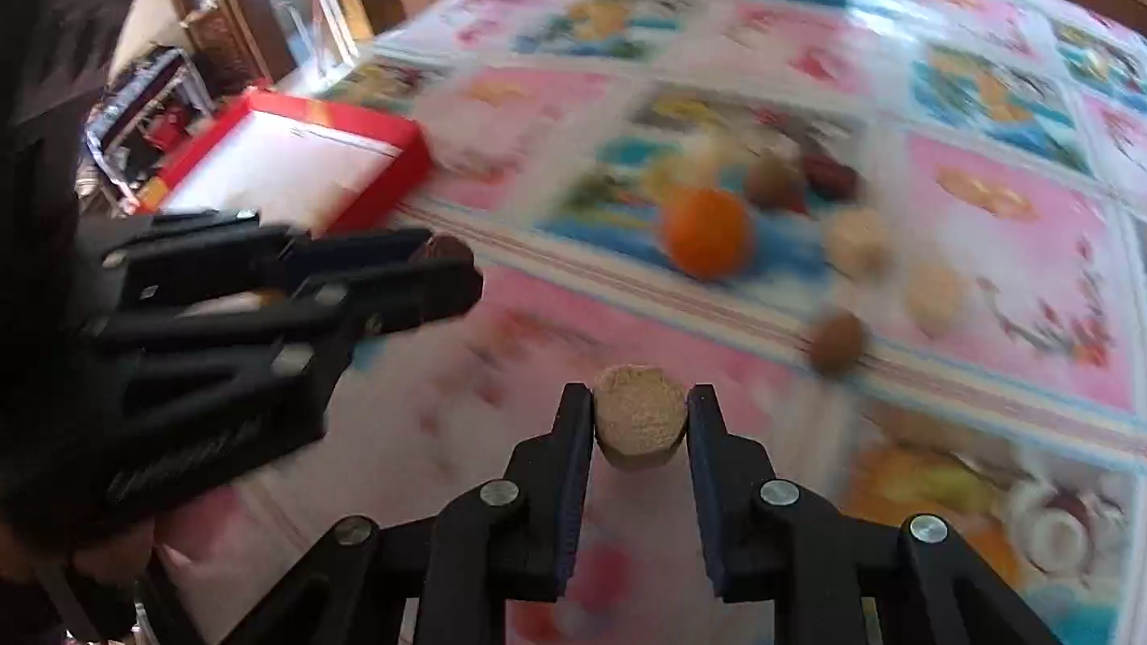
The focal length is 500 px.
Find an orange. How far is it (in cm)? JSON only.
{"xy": [705, 232], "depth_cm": 16.1}
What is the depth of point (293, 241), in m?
0.118
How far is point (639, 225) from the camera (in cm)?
19.7
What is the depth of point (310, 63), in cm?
269.1
